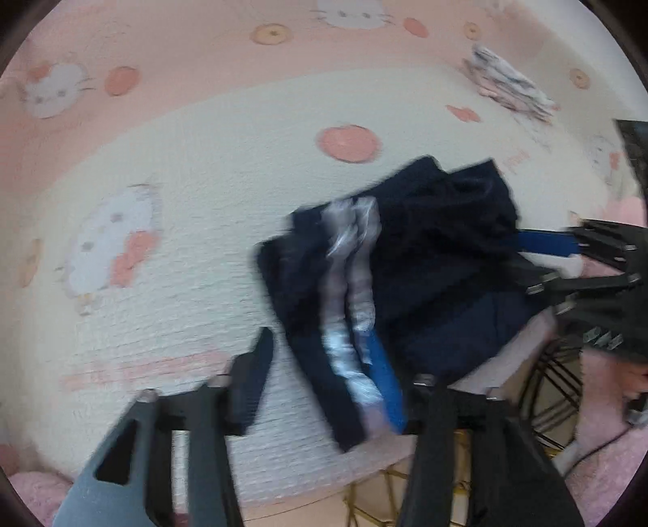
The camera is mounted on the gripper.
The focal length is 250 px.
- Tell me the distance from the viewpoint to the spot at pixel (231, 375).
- 8.2 cm
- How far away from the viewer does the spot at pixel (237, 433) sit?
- 6.3 cm
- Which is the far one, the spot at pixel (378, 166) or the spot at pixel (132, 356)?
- the spot at pixel (378, 166)
